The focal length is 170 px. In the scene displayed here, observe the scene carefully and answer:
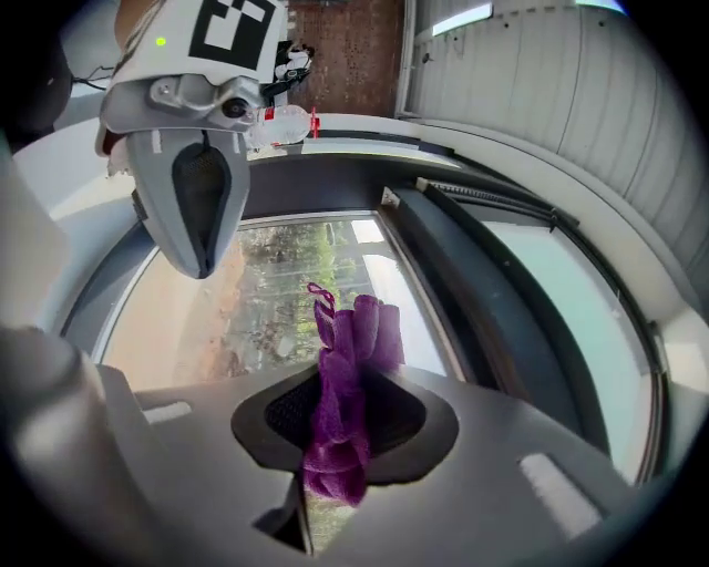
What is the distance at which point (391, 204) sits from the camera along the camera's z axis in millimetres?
365

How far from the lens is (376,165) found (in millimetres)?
300

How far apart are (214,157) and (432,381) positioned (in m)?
0.20

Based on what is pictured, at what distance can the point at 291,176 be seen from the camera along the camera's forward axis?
0.29 meters

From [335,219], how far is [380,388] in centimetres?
35.4

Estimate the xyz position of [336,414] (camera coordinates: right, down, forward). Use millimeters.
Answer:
(-8, 70, 72)

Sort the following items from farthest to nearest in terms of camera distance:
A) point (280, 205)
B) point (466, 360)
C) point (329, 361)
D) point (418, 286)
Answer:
point (280, 205) > point (418, 286) > point (466, 360) > point (329, 361)

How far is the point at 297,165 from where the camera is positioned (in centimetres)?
27.6

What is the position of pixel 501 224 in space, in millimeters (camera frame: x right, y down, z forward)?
(450, -162, 394)

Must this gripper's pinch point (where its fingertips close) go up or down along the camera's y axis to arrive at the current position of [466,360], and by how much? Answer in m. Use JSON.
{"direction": "down", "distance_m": 0.039}

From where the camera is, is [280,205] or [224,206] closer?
[224,206]

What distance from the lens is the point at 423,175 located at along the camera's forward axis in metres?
0.33

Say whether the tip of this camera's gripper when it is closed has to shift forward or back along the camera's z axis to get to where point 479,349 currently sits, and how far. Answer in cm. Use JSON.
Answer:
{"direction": "forward", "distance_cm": 5.3}

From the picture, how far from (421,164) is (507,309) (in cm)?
32.5

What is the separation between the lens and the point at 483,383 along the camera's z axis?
0.446 ft

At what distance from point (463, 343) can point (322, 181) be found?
1.174 ft

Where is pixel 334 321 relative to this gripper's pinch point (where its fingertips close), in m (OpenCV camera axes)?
(-0.004, -0.025, 0.000)

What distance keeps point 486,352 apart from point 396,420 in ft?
0.51

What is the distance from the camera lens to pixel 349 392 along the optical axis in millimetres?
85

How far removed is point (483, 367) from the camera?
14.6cm

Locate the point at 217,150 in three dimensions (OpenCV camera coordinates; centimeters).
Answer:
(-9.1, -8.8, 8.0)

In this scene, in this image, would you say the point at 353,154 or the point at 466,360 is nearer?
the point at 466,360

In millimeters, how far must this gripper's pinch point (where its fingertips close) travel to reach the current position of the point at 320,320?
29

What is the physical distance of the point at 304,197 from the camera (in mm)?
327

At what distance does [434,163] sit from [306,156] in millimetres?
290

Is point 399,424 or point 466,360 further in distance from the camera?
point 466,360

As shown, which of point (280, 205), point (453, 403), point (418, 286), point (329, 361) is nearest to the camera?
point (453, 403)
